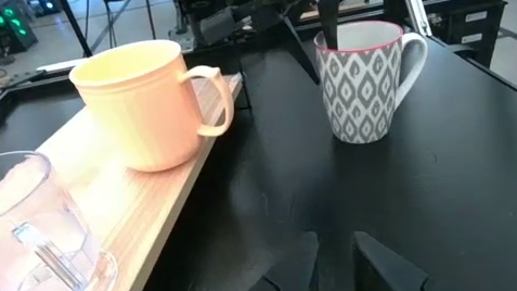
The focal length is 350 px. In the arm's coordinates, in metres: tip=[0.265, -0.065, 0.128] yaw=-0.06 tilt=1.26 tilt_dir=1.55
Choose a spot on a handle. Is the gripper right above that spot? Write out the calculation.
Handle: at (207, 72)
Going straight down, the gripper lands: below the picture
Gap right in the picture ≈ -0.085 m
Gap up in the picture ≈ 0.192 m
Picture right, in the arm's axes = (cos(yaw), sin(yaw)) = (cos(-0.06), sin(-0.06)) = (0.998, -0.060)
Picture up, in the arm's axes = (-sin(yaw), cos(yaw)) = (0.060, 0.998)
Move = gap right · picture right + gap up · picture up = -0.085 · (0.998, -0.060) + 0.192 · (0.060, 0.998) = (-0.073, 0.197) m
Target = tip + move = (0.265, -0.065) + (-0.073, 0.197) = (0.192, 0.132) m
Distance to move = √((-0.073)² + 0.197²) = 0.210 m
Lined up (within 0.02 m)? 0.210 ≥ 0.02, so no
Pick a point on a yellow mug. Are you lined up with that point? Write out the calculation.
Yellow mug: at (132, 83)
Going straight down, the gripper lands: below the picture
Gap right in the picture ≈ -0.132 m
Gap up in the picture ≈ 0.167 m
Picture right, in the arm's axes = (cos(yaw), sin(yaw)) = (cos(-0.06), sin(-0.06)) = (0.998, -0.060)
Picture up, in the arm's axes = (-sin(yaw), cos(yaw)) = (0.060, 0.998)
Move = gap right · picture right + gap up · picture up = -0.132 · (0.998, -0.060) + 0.167 · (0.060, 0.998) = (-0.122, 0.175) m
Target = tip + move = (0.265, -0.065) + (-0.122, 0.175) = (0.143, 0.110) m
Distance to move = √((-0.122)² + 0.175²) = 0.213 m
Lined up (within 0.02 m)? 0.213 ≥ 0.02, so no
